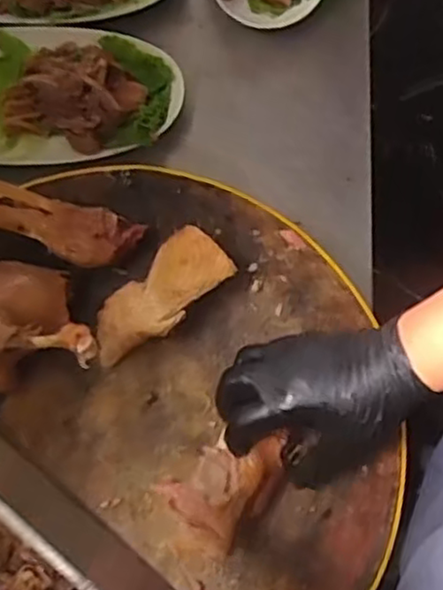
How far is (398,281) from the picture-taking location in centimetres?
142.3

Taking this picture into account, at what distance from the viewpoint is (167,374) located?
59.4cm

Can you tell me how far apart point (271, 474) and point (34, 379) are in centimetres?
21.4

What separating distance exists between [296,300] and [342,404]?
0.474 ft

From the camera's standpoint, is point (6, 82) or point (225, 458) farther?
point (6, 82)

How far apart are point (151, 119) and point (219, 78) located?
0.090m

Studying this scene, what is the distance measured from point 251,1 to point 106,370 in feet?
1.477

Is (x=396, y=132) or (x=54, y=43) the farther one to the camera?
(x=396, y=132)

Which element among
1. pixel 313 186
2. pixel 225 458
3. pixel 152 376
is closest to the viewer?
pixel 225 458

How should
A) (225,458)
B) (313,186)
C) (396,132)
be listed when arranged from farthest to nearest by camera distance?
(396,132) > (313,186) > (225,458)

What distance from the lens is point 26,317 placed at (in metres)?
0.551

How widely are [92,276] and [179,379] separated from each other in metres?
0.117

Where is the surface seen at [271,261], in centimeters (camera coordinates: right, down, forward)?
(4.4, -2.9, 62.1)

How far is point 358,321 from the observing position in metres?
0.604

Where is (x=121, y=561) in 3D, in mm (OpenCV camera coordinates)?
(-57, 152, 406)

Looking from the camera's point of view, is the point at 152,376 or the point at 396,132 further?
the point at 396,132

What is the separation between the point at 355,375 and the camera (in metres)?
0.486

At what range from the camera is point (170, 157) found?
73.7 cm

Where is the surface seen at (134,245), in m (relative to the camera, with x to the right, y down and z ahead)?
(-0.075, -0.044, 0.613)

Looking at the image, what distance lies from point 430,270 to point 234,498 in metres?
1.025

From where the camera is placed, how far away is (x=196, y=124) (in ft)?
2.418

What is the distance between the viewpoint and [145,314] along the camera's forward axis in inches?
22.39

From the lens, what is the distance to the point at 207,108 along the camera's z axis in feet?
2.416
